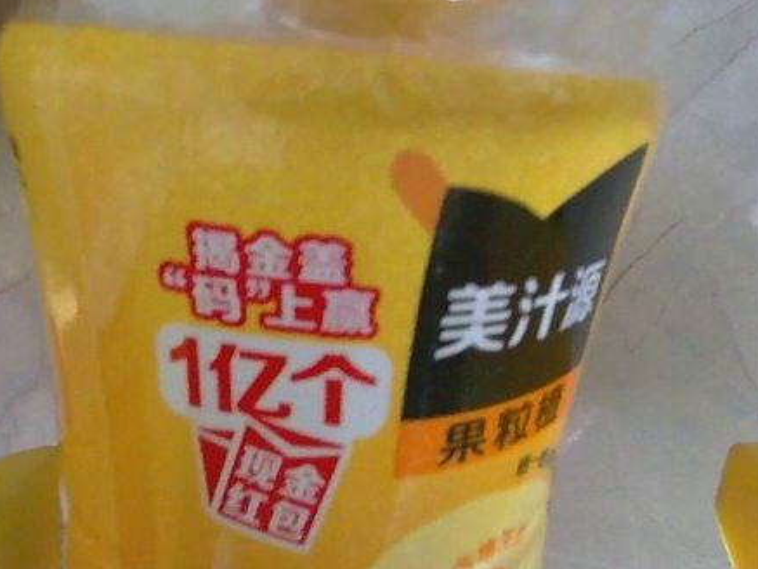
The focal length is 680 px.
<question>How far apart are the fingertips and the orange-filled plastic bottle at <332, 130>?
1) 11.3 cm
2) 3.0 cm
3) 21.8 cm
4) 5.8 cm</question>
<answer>4)</answer>
